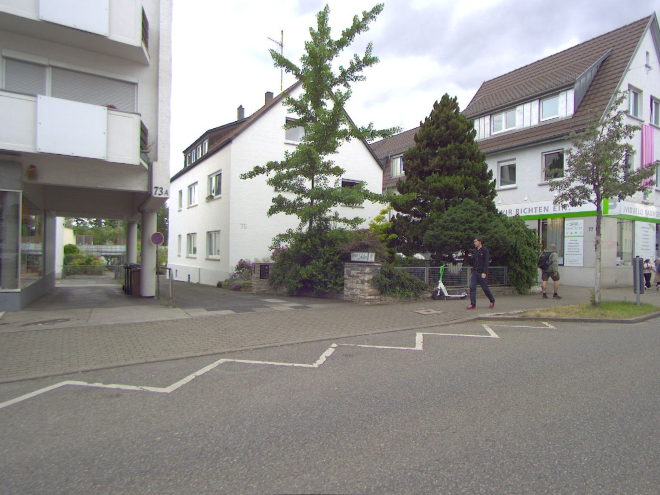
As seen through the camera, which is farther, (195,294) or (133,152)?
(195,294)

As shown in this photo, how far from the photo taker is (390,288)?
38.9 feet

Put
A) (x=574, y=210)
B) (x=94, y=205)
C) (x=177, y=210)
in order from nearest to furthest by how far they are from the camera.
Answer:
(x=94, y=205) → (x=574, y=210) → (x=177, y=210)

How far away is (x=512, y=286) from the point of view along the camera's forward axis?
49.7 ft

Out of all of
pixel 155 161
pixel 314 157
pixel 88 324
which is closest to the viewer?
pixel 88 324

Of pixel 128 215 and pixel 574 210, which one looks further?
pixel 574 210

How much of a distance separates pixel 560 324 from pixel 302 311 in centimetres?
564

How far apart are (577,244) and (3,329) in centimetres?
2062

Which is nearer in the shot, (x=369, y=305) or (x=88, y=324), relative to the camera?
(x=88, y=324)

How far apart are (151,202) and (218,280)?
780cm

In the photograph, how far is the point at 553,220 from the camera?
20.2m

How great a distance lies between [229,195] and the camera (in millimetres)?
19301

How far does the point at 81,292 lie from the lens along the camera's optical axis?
13.6 metres

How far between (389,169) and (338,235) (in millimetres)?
20442

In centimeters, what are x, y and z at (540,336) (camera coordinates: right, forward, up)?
(388, 765, -159)

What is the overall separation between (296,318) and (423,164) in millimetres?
10916

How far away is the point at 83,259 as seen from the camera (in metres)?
40.0

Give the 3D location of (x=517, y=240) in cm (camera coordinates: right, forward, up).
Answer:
(679, 1502, 24)

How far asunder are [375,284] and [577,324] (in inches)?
190

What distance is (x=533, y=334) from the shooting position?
25.5 ft

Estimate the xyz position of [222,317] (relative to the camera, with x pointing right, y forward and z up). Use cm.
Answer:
(-226, 842, -142)

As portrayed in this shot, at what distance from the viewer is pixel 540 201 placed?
65.9 ft

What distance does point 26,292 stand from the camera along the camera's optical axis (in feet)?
35.2
